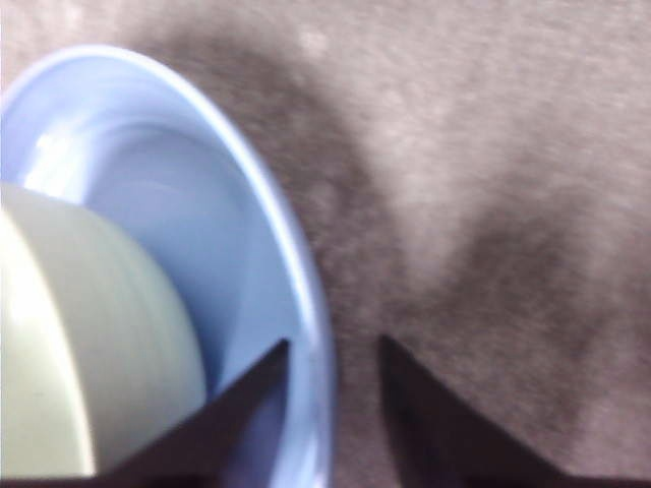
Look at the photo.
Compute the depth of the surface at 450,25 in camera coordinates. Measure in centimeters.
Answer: It's about 10.8 cm away.
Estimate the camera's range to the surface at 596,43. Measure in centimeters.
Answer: About 9.2 cm from the camera.
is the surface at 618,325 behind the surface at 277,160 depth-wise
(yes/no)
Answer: No
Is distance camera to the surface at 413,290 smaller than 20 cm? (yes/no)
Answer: Yes
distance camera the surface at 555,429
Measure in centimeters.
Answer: That's 10.1 cm.
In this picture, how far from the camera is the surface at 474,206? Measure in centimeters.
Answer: I'd say 10.7 cm.
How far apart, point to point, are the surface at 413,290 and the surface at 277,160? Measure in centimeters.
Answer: approx 5.5 cm
